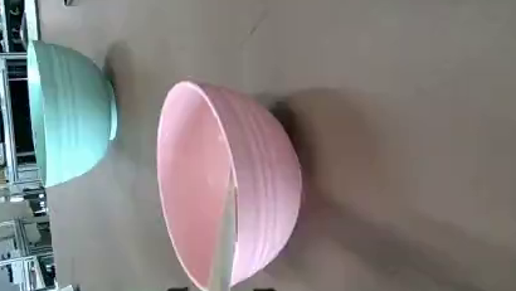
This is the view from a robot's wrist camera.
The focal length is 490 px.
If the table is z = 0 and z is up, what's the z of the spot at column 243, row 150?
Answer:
0.050 meters.
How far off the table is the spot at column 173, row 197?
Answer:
0.051 meters.
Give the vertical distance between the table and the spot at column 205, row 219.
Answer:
0.036 meters.
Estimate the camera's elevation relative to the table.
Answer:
0.154 meters.
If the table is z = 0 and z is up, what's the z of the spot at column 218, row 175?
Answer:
0.023 meters.
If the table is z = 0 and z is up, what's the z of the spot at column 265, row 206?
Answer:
0.042 meters.
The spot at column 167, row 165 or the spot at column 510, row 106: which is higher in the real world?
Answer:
The spot at column 167, row 165.
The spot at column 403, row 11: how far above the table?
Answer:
0.000 meters.
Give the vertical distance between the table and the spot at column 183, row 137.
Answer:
0.043 meters.
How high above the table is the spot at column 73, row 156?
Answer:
0.067 meters.
